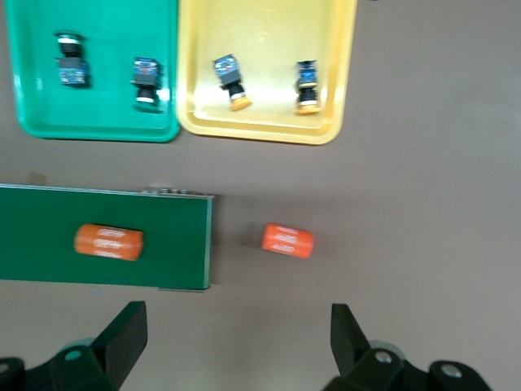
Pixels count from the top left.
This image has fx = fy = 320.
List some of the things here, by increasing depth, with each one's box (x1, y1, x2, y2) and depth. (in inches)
1. orange cylinder: [74, 224, 143, 261]; 18.6 in
2. green tray: [0, 184, 213, 289]; 18.9 in
3. green tray: [6, 0, 178, 142]; 19.6 in
4. yellow tray: [177, 0, 357, 144]; 20.0 in
5. orange cylinder: [262, 223, 314, 258]; 20.8 in

